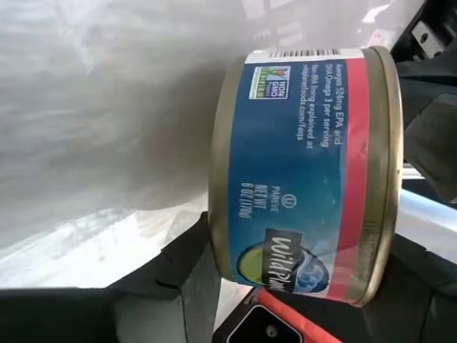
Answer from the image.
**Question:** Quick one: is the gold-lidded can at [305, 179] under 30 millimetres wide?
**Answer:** No

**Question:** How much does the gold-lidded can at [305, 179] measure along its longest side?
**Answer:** Approximately 2.6 inches

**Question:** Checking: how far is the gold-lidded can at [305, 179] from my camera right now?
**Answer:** Approximately 2.8 inches

